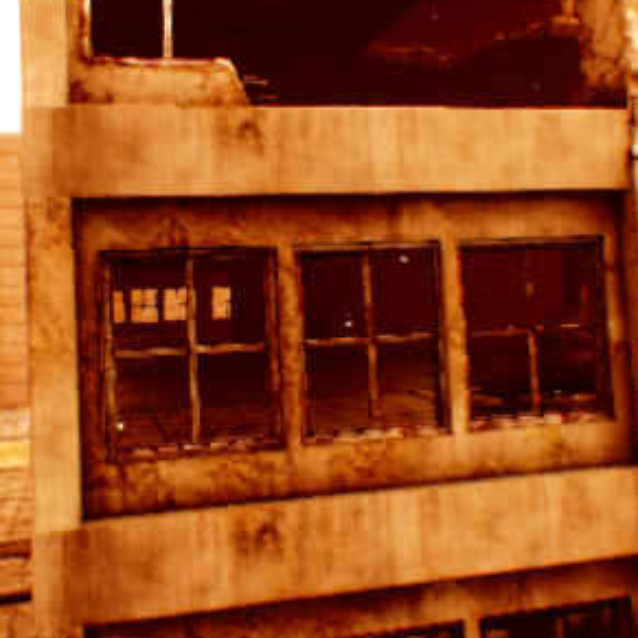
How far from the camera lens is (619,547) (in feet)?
20.7

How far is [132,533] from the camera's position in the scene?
16.5ft

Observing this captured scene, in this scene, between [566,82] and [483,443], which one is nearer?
[483,443]

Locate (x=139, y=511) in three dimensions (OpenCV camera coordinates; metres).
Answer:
(-1.34, 1.39, 5.16)

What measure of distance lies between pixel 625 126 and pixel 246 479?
4.34 m

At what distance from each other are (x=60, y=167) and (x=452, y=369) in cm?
346

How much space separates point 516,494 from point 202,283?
24852 millimetres

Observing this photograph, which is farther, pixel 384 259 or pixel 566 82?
pixel 384 259

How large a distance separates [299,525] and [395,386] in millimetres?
6581

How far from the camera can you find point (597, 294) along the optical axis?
6409mm

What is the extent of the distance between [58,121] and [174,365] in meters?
12.0

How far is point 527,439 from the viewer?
6.16 m

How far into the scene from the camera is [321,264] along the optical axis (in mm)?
21118

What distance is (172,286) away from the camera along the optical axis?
96.9 feet

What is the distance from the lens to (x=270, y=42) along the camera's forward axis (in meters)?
11.0

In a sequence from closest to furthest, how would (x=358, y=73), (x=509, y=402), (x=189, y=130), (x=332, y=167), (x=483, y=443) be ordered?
1. (x=189, y=130)
2. (x=332, y=167)
3. (x=483, y=443)
4. (x=509, y=402)
5. (x=358, y=73)

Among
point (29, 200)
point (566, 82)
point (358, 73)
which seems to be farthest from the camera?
point (566, 82)

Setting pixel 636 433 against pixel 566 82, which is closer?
pixel 636 433

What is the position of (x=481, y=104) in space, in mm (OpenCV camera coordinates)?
(3598, -4959, 16150)

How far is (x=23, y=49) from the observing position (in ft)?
15.3

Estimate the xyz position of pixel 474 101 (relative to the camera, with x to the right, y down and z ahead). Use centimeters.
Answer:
(342, -496, 1598)

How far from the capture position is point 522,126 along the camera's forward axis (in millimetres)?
5940

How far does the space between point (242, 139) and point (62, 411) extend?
239 cm
